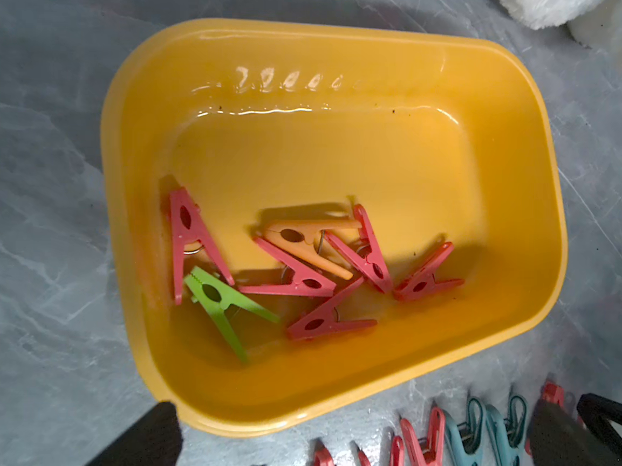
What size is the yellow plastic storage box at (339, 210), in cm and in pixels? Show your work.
Real size ≈ 23.9 cm
Opposite edges: (112, 245), (558, 178)
Size in the image = √((558 − 112)² + (245 − 178)²) = 451 px
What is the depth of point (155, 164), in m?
0.191
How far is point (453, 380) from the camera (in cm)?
26.9
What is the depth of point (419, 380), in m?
0.256
